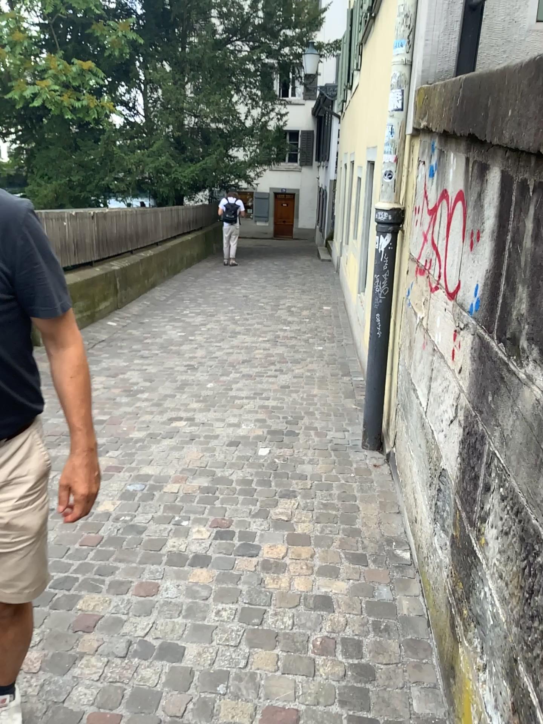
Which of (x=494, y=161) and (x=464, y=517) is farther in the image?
(x=464, y=517)

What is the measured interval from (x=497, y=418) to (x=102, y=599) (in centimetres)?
155

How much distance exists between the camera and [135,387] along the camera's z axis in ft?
14.5

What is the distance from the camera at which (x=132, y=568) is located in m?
2.32

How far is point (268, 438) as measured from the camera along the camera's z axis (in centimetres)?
361

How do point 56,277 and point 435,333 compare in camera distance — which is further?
point 435,333

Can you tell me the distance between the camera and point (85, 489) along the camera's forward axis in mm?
1362

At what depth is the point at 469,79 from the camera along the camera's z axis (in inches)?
61.2

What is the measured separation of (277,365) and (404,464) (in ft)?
7.74

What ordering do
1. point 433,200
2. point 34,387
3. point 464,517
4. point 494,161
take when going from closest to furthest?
1. point 34,387
2. point 494,161
3. point 464,517
4. point 433,200

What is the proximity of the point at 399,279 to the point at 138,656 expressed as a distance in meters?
2.02

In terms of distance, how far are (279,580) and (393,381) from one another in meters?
1.21

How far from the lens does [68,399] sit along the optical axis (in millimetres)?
1339

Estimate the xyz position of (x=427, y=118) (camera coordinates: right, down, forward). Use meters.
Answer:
(0.61, -0.92, 2.36)

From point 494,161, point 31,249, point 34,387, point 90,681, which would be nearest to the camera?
point 31,249

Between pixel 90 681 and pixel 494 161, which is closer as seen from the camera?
pixel 494 161

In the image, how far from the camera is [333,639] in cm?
196

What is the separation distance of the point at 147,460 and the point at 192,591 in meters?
1.21

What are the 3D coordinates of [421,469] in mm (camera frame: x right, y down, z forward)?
(603, 461, 2402)

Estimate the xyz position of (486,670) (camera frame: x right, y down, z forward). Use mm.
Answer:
(445, 651, 1239)

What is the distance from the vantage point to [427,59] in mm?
2609

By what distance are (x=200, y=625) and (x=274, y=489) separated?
3.41 feet

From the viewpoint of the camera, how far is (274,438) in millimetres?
3607
